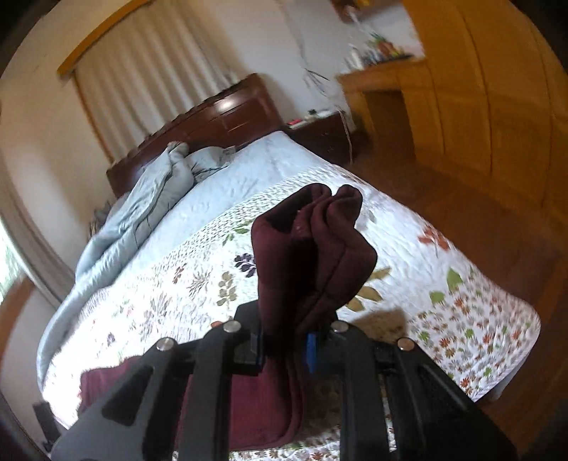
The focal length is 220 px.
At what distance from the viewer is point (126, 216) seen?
113.2cm

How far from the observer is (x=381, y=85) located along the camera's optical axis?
1276 mm

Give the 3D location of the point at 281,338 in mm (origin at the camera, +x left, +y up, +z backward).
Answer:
(2, -46, -86)

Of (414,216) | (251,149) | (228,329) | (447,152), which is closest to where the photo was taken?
(228,329)

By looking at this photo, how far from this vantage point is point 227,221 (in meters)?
0.732

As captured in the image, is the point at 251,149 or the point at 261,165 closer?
the point at 261,165

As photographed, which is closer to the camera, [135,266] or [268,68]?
[135,266]

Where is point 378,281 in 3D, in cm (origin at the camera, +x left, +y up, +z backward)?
(-14.3, -7.4, -30.7)

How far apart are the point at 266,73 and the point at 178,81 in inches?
32.18

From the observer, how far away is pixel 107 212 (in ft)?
5.527

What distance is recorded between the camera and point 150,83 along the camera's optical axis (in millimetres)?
1339

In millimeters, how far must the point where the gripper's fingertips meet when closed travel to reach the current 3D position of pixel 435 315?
229

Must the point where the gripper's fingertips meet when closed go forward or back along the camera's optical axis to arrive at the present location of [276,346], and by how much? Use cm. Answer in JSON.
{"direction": "back", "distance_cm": 4.2}

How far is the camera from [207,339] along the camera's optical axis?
71mm

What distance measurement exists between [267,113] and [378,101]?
1.022 meters

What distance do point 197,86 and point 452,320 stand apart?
2.138 meters

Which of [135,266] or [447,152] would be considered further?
[447,152]

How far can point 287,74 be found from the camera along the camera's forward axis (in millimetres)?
1684

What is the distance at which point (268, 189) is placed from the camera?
2.561 ft

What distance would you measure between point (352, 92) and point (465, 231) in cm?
161.4

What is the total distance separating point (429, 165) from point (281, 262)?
170.4 centimetres

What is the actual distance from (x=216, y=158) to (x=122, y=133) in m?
1.136

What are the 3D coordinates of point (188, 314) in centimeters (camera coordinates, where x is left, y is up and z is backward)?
(22.5, -19.0, -44.6)

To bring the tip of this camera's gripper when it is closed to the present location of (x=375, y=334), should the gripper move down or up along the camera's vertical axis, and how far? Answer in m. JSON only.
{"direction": "down", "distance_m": 0.096}

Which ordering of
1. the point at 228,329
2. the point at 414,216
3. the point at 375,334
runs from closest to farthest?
the point at 228,329 → the point at 375,334 → the point at 414,216

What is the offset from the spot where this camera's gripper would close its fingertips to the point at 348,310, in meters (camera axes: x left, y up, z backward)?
(-0.090, -0.075, -0.161)

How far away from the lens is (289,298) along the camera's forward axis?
83mm
